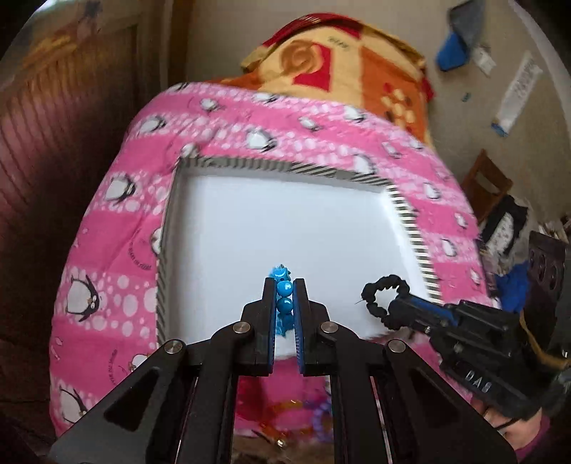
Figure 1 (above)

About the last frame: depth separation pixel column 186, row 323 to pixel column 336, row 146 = 0.187 m.
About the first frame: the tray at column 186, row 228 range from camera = 0.230 m.
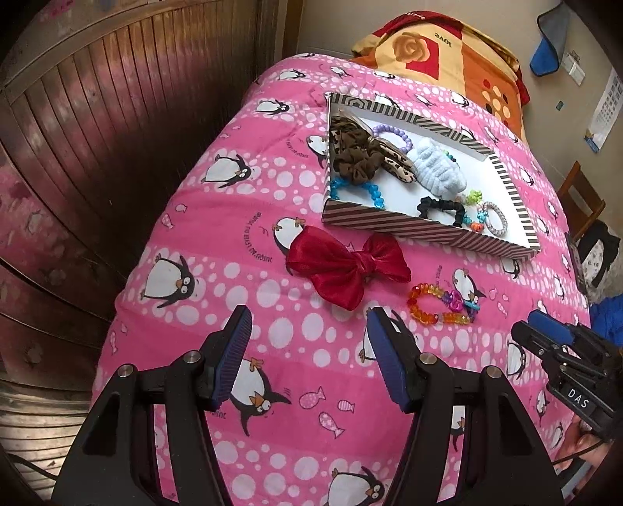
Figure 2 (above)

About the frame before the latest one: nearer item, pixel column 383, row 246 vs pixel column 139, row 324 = Pixel column 139, row 324.
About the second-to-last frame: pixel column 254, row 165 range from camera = 0.274 m.
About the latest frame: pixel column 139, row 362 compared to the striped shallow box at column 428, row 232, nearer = Pixel column 139, row 362.
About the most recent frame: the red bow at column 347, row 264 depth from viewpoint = 0.192 m.
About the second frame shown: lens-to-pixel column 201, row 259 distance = 0.194 m.
